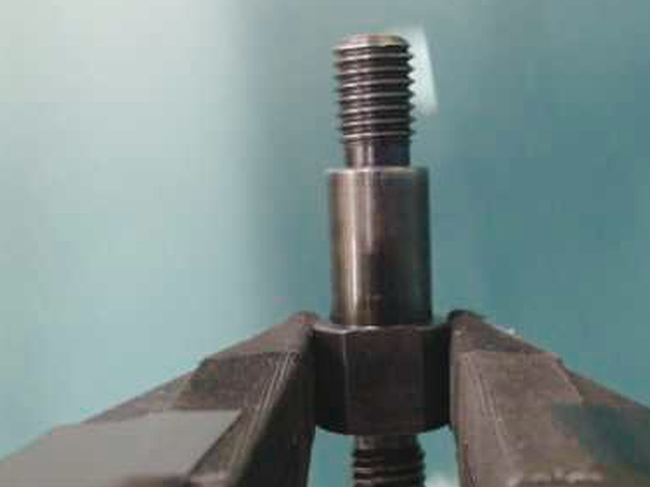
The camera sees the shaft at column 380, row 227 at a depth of 151 mm.
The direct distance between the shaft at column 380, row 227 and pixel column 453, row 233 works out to 76 mm.
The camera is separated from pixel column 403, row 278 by 151 mm.
